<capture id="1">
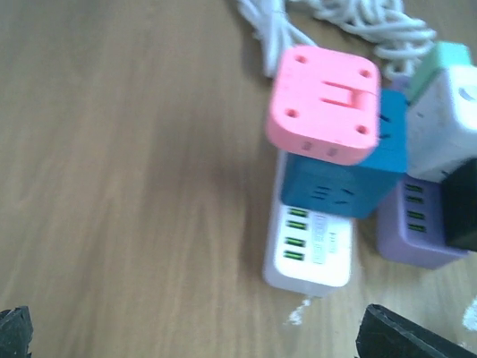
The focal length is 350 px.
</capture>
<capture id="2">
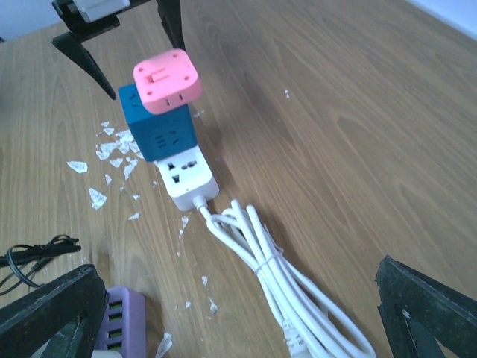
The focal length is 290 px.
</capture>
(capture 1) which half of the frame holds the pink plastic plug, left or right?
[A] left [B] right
B

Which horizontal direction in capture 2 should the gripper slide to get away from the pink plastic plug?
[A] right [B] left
A

